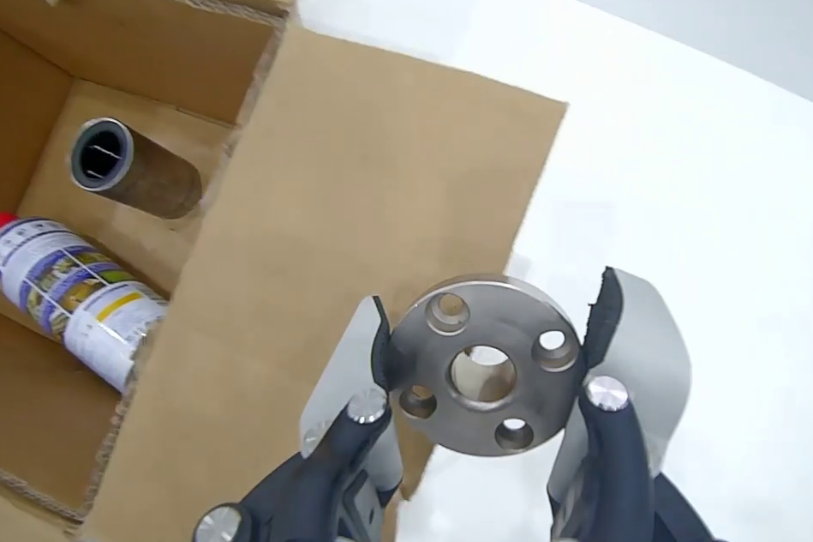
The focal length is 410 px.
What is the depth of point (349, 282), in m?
0.158
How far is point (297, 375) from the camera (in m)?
0.158
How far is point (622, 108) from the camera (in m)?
0.317
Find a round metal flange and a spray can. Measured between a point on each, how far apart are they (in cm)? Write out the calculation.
Round metal flange: at (456, 332), depth ~ 10.6 cm
Spray can: at (52, 275), depth ~ 26.6 cm
Difference in the image plane ~ 27.8 cm
Depth difference = 26.6 - 10.6 = 16.0 cm
Distance = sqrt(difference in the image plane**2 + depth difference**2) = sqrt(27.8**2 + 16.0**2) = 32.1 cm
